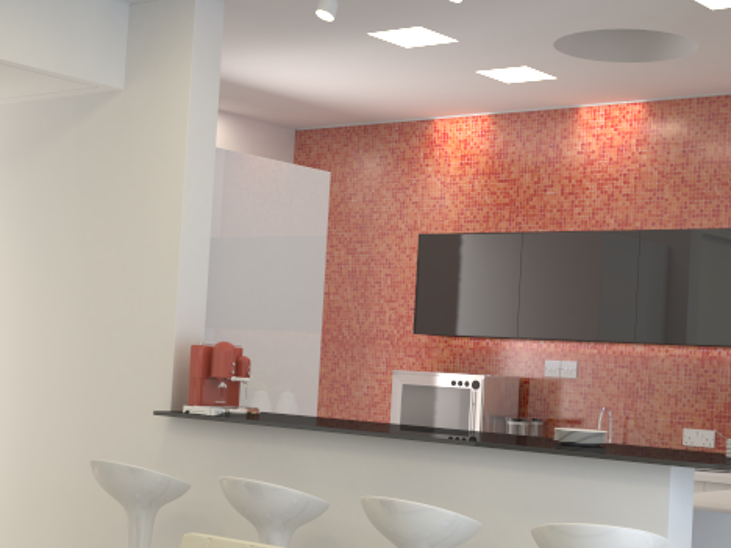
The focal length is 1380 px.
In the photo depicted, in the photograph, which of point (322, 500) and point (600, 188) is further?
point (600, 188)

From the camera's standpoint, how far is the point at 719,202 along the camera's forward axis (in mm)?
8149

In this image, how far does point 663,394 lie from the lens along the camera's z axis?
827cm

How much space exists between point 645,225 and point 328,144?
2.67 m

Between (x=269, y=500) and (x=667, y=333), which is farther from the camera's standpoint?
(x=667, y=333)

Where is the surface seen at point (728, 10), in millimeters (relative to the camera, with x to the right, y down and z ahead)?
(1668, -1211, 6365)

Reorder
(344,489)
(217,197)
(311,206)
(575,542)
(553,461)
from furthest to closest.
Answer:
(311,206)
(217,197)
(344,489)
(553,461)
(575,542)

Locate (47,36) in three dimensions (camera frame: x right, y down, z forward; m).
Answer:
(-1.48, -1.10, 6.48)

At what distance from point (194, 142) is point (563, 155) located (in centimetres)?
310

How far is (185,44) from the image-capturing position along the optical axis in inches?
259

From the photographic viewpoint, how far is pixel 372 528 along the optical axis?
5.64m

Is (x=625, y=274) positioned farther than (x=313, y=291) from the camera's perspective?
Yes

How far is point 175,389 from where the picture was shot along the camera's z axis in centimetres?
647

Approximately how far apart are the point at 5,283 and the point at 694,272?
12.5ft

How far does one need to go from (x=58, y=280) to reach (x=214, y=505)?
157 centimetres

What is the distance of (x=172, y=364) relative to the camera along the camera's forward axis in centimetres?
646

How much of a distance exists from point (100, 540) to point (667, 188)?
157 inches

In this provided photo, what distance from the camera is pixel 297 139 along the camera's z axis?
10.3 meters

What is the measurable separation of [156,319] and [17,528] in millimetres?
1448

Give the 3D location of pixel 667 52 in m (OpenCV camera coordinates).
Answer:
(1.62, -1.19, 7.43)

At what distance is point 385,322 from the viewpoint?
380 inches

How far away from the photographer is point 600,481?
5001 mm

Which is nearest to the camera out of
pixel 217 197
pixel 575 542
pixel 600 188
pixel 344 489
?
pixel 575 542
